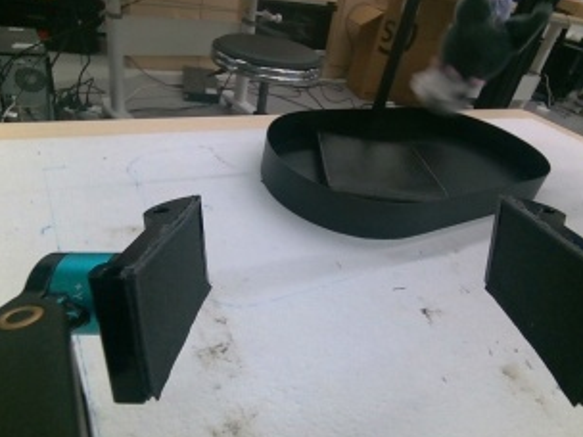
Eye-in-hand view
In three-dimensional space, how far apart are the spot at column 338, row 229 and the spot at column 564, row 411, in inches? ~6.3 inches
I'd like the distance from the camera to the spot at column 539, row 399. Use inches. Somewhere near 7.8 inches.
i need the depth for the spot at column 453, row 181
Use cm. Maybe 39.0 centimetres.
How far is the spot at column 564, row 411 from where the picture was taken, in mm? 196 millimetres or so.
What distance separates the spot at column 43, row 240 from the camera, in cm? Looks like 23.3 centimetres.
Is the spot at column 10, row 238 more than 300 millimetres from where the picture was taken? no
